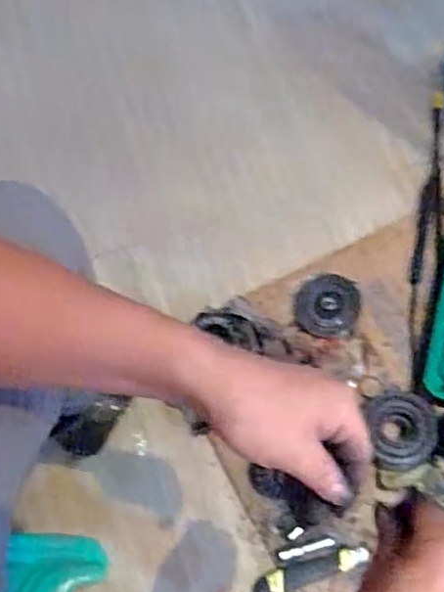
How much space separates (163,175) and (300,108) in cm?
28.2

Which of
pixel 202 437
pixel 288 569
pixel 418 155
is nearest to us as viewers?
pixel 288 569

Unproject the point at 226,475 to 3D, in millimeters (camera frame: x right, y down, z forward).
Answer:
(5, 260, 858)

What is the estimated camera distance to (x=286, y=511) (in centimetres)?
81.8

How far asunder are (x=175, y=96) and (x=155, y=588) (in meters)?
0.904

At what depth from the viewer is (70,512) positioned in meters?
0.853

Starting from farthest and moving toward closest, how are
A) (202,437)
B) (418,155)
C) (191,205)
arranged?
(191,205) → (418,155) → (202,437)

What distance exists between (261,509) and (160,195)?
2.174ft

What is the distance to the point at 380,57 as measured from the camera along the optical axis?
1.191 metres

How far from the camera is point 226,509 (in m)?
0.843

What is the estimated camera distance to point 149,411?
0.887 metres

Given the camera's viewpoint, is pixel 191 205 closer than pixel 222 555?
No

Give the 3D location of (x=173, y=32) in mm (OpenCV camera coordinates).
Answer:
(-85, -473, 1326)

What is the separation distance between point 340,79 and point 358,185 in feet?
0.689

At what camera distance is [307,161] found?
3.796 feet

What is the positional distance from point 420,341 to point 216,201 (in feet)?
1.566

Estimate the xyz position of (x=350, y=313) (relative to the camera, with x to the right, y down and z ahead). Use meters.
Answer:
(0.199, 0.032, 0.955)

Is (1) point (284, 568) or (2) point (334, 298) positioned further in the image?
(2) point (334, 298)

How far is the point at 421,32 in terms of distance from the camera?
4.012 feet

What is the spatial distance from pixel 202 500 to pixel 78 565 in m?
0.196

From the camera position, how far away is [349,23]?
1.225 metres

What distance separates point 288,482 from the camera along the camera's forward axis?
824 mm
